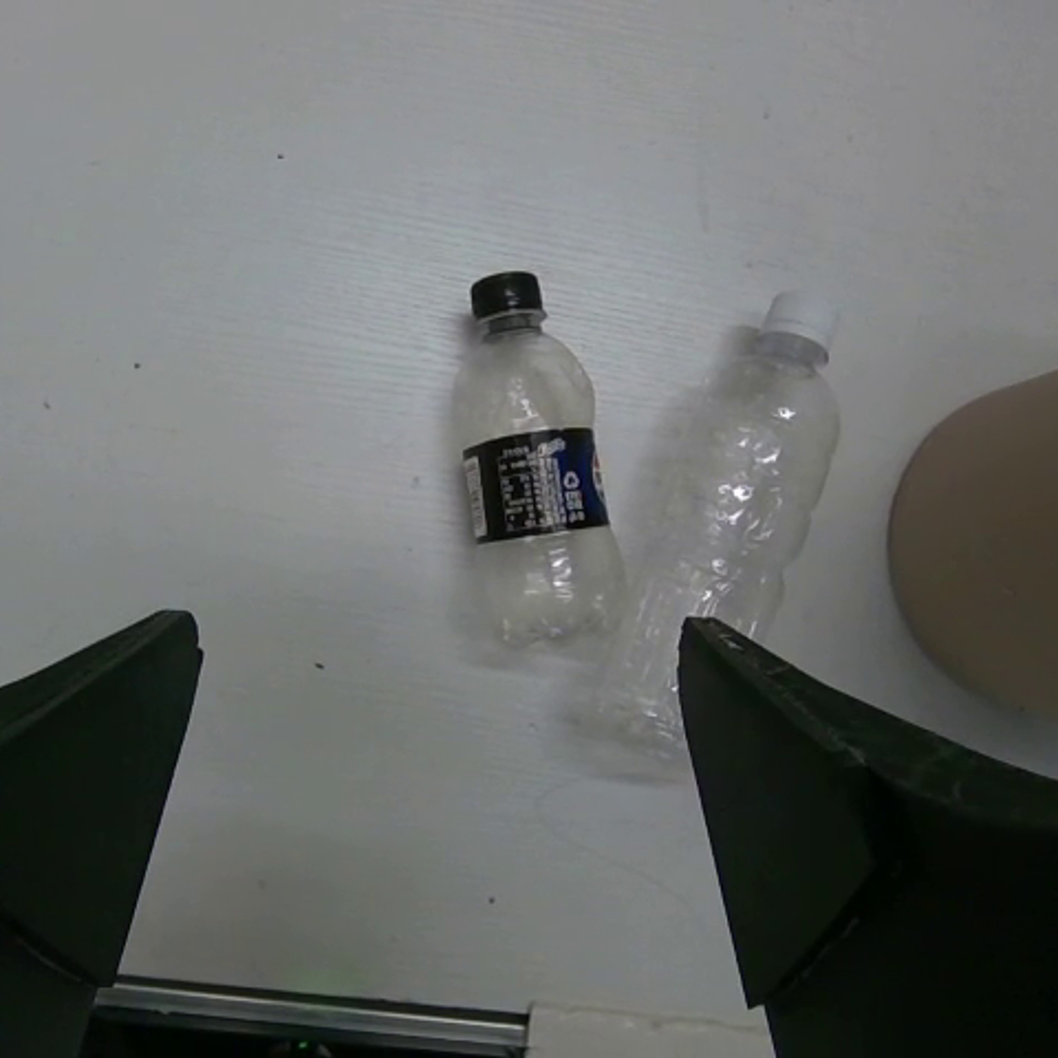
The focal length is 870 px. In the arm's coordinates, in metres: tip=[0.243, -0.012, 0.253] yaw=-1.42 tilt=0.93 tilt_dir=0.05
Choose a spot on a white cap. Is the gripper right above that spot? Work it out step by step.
White cap: at (801, 314)
Where the gripper would land: (385, 593)
Offset right in the image ~ 0.176 m
Offset up in the image ~ 0.121 m
Image right, in the arm's axes = (cos(yaw), sin(yaw)) = (cos(-1.42), sin(-1.42)) = (0.150, -0.989)
Image up, in the arm's axes = (-sin(yaw), cos(yaw)) = (0.989, 0.150)
Move = offset right * image right + offset up * image up = 0.176 * (0.150, -0.989) + 0.121 * (0.989, 0.150) = (0.146, -0.156) m
New position = tip + move = (0.243, -0.012) + (0.146, -0.156) = (0.389, -0.168) m
Length of the move = sqrt(0.146**2 + (-0.156)**2) = 0.214 m
Lined up (within 0.02 m)? 0.214 >= 0.02, so no
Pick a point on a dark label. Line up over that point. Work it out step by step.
Dark label: at (532, 483)
Where the gripper would land: (385, 593)
Offset right in the image ~ 0.055 m
Offset up in the image ~ 0.044 m
Image right, in the arm's axes = (cos(yaw), sin(yaw)) = (cos(-1.42), sin(-1.42)) = (0.150, -0.989)
Image up, in the arm's axes = (-sin(yaw), cos(yaw)) = (0.989, 0.150)
Move = offset right * image right + offset up * image up = 0.055 * (0.150, -0.989) + 0.044 * (0.989, 0.150) = (0.052, -0.048) m
New position = tip + move = (0.243, -0.012) + (0.052, -0.048) = (0.295, -0.060) m
Length of the move = sqrt(0.052**2 + (-0.048)**2) = 0.071 m
Lined up to begin with (within 0.02 m)? 0.071 >= 0.02, so no
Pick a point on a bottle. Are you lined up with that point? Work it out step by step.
Bottle: at (547, 556)
Where the gripper would land: (385, 593)
Offset right in the image ~ 0.062 m
Offset up in the image ~ 0.016 m
Image right, in the arm's axes = (cos(yaw), sin(yaw)) = (cos(-1.42), sin(-1.42)) = (0.150, -0.989)
Image up, in the arm's axes = (-sin(yaw), cos(yaw)) = (0.989, 0.150)
Move = offset right * image right + offset up * image up = 0.062 * (0.150, -0.989) + 0.016 * (0.989, 0.150) = (0.025, -0.059) m
New position = tip + move = (0.243, -0.012) + (0.025, -0.059) = (0.268, -0.071) m
Length of the move = sqrt(0.025**2 + (-0.059)**2) = 0.064 m
Lined up (within 0.02 m)? 0.064 >= 0.02, so no
